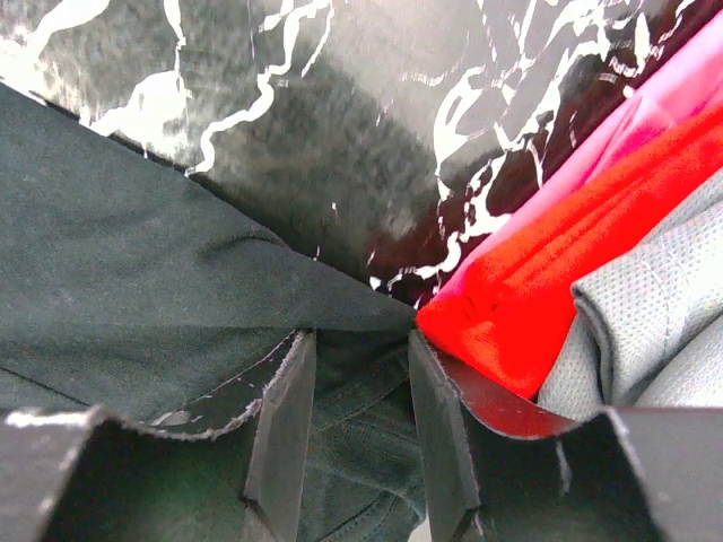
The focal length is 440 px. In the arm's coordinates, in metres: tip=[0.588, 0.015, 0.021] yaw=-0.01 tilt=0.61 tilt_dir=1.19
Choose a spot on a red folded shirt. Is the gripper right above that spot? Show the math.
Red folded shirt: pixel (542, 283)
Going straight down, the gripper lands at: (360, 333)
Error right in the picture ≈ 0.041 m
Error up in the picture ≈ 0.026 m
Picture right, in the arm's axes = (cos(yaw), sin(yaw)) = (cos(-0.01), sin(-0.01)) = (1.000, -0.010)
Picture up, in the arm's axes = (-sin(yaw), cos(yaw)) = (0.010, 1.000)
Move = error right * picture right + error up * picture up = 0.041 * (1.000, -0.010) + 0.026 * (0.010, 1.000) = (0.041, 0.026) m
Goal = tip + move = (0.588, 0.015) + (0.041, 0.026) = (0.629, 0.041) m
Distance to move = sqrt(0.041^2 + 0.026^2) = 0.049 m
Lined up (within 0.02 m)? 0.049 >= 0.02, so no
